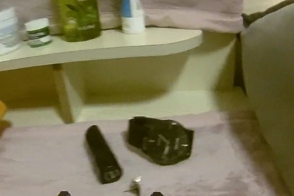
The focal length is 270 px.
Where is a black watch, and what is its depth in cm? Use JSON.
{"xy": [160, 144], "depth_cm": 24.6}
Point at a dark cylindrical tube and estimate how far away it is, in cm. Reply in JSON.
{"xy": [103, 155], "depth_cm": 25.3}
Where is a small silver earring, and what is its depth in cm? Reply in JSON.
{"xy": [134, 185], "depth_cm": 23.4}
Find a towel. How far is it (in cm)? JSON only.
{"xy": [39, 158], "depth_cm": 28.4}
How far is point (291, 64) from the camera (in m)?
0.184
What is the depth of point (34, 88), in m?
0.413
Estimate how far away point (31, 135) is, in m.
0.325
